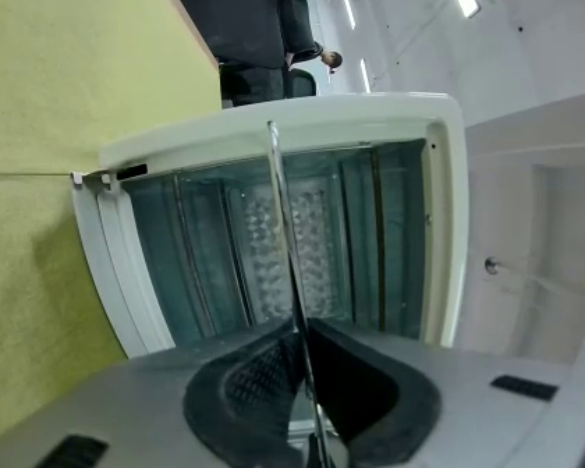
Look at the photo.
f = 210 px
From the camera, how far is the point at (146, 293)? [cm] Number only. 14.4
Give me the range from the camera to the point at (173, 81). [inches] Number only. 9.6
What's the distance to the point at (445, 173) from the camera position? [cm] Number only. 11.7
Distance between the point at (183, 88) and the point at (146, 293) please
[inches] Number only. 12.4
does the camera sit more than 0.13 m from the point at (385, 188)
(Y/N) Y
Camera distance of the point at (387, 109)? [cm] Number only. 10.4
